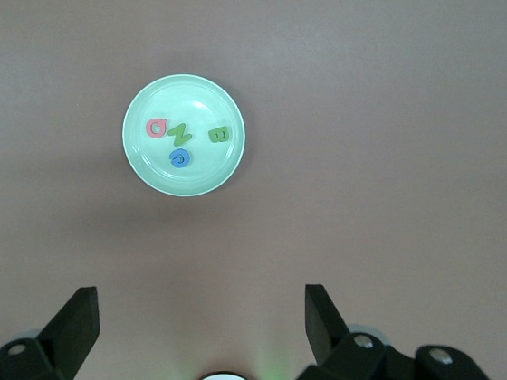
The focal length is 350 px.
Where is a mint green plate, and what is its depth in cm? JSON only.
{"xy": [183, 130], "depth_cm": 58.3}
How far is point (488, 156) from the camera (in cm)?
58.3
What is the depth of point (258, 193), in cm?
60.5
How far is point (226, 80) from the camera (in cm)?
57.2
